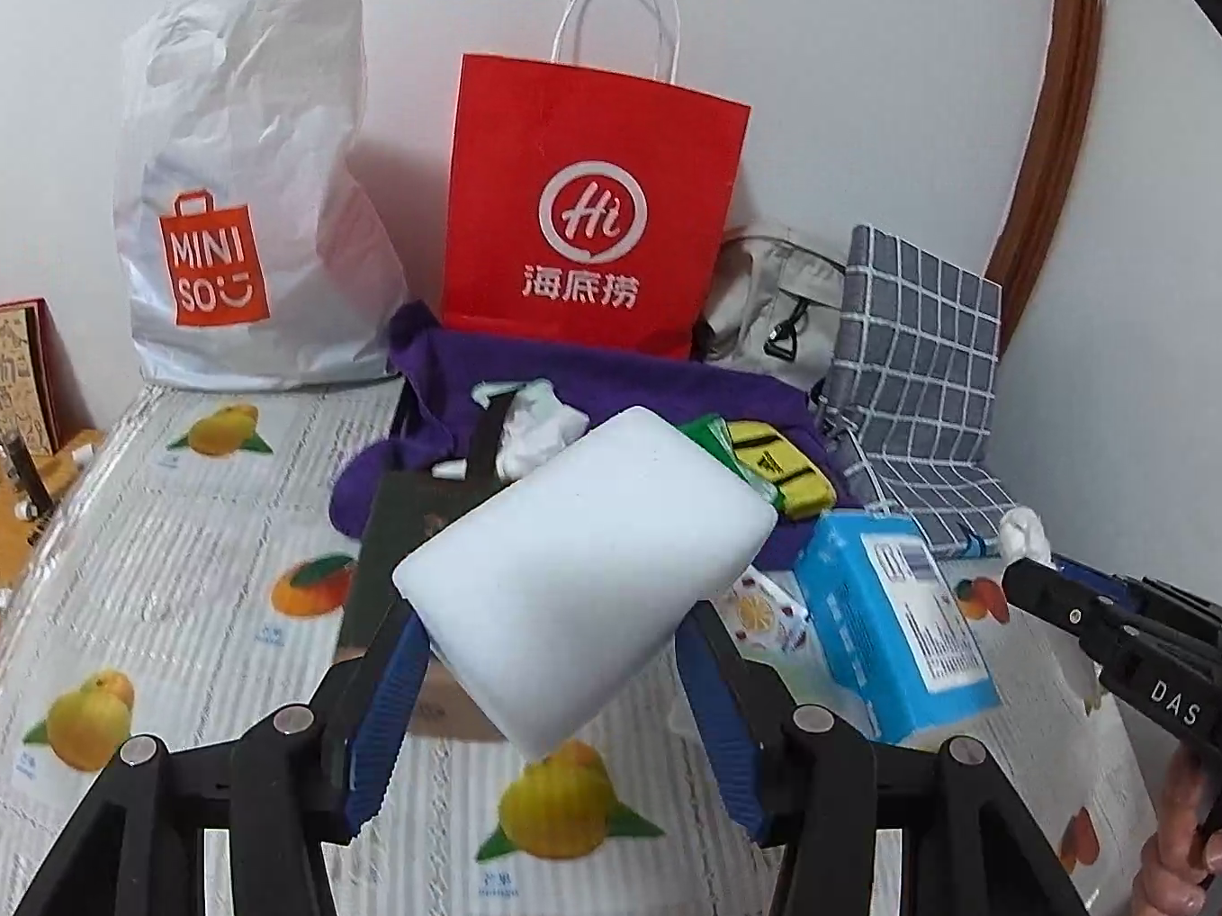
proximity winner the white foam sponge block vs the white Miniso plastic bag at column 257, row 258	The white foam sponge block
nearest to cam (the fruit-print bed cover at column 178, row 603|the red paper bag at column 593, row 184)	The fruit-print bed cover
the purple towel at column 443, row 363 ↔ the white foam sponge block at column 552, row 591 distance	370 millimetres
